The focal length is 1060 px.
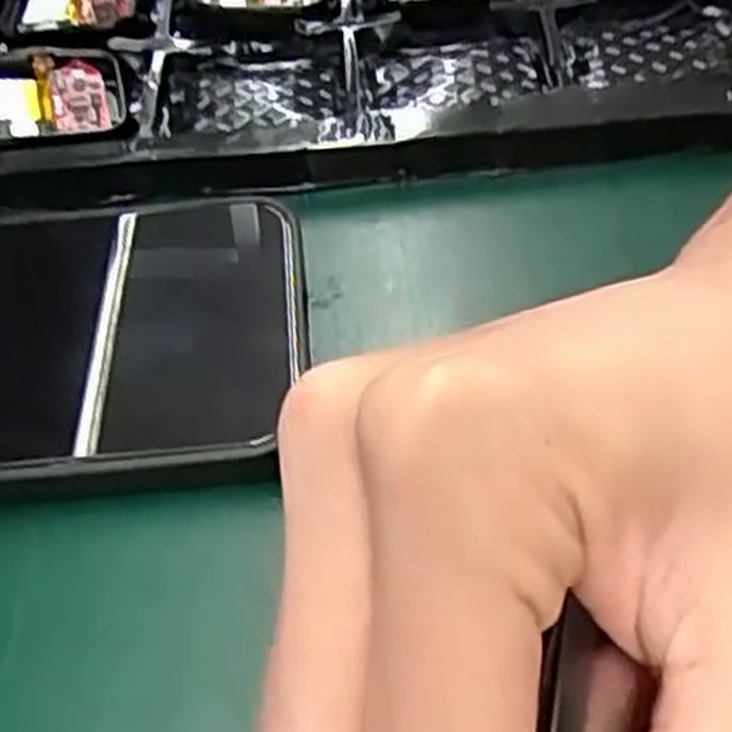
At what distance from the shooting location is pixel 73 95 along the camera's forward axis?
302 millimetres

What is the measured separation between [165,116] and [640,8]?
0.140 meters

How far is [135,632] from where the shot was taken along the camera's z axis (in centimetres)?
19.8

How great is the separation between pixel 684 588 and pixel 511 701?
29mm

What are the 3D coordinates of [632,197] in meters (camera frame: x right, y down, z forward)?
(0.070, -0.044, 0.278)

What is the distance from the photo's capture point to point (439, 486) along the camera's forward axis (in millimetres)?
127

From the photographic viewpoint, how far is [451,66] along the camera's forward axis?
29.9 cm

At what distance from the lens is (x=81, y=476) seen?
215 mm

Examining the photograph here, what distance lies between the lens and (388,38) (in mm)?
312

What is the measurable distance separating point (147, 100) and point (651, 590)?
8.71 inches

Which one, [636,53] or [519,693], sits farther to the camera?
[636,53]

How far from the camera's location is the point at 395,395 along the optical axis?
0.437 ft

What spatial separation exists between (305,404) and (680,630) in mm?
59

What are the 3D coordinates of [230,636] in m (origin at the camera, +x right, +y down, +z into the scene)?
(-0.025, 0.050, 0.197)

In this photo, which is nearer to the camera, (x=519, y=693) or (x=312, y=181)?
(x=519, y=693)

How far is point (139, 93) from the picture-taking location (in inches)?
12.16

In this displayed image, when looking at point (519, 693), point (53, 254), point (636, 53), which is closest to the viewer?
point (519, 693)

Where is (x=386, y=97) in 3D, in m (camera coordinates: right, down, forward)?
(0.006, -0.075, 0.298)

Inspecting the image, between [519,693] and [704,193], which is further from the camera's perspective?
[704,193]

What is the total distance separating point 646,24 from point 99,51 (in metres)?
0.158

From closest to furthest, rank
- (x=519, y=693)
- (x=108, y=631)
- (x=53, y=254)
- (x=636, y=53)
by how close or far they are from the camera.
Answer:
(x=519, y=693), (x=108, y=631), (x=53, y=254), (x=636, y=53)

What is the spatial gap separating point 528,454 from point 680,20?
22.2cm

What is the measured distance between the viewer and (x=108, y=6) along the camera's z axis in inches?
13.13
